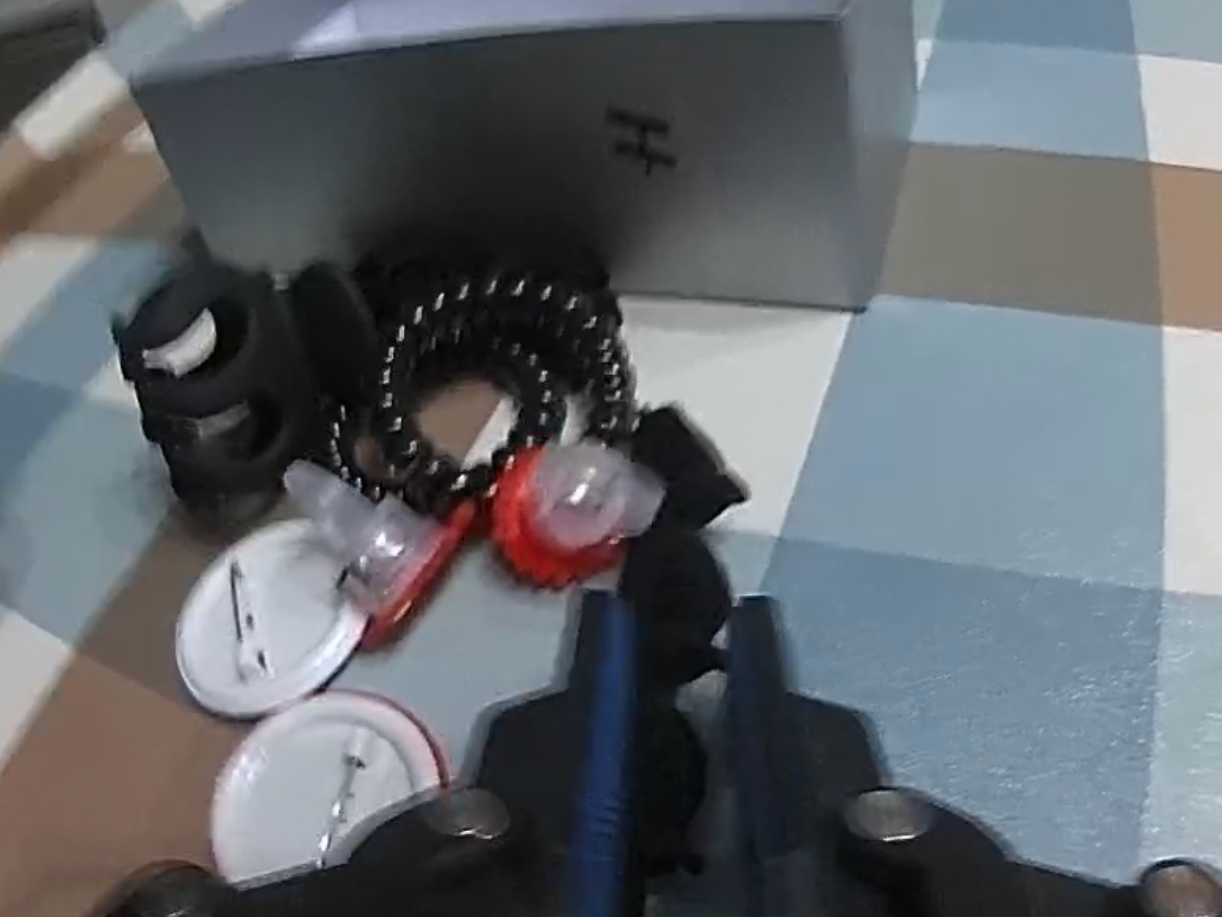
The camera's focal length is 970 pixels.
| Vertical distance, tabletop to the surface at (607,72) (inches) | 2.1 |
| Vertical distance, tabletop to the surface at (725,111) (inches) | 1.8 |
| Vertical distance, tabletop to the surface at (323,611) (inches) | 0.0 |
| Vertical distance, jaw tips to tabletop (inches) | 0.6 |
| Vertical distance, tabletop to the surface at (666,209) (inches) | 0.9 |
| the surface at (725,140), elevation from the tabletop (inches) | 1.6 |
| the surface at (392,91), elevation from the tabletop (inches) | 2.1 |
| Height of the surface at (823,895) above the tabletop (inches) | 1.9 |
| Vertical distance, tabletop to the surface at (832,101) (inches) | 1.9 |
